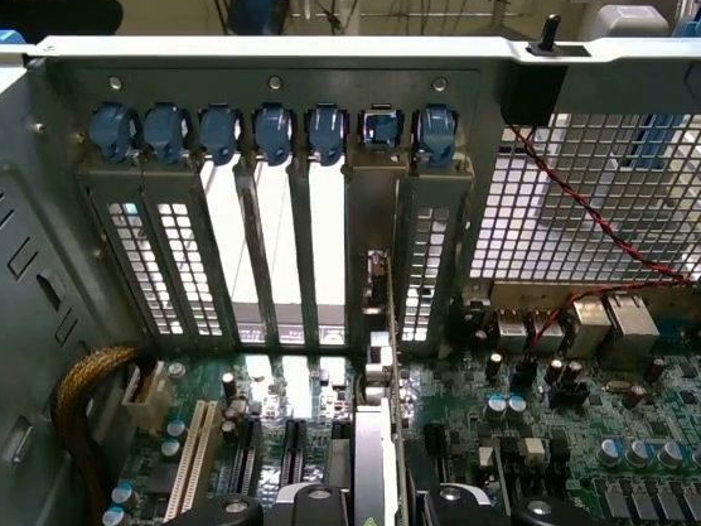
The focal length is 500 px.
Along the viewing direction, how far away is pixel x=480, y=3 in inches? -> It's roughly 112.7 inches from the lens.
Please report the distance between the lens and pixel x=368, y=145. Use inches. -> Depth: 7.3 inches.
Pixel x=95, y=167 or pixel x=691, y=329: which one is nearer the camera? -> That's pixel x=95, y=167.
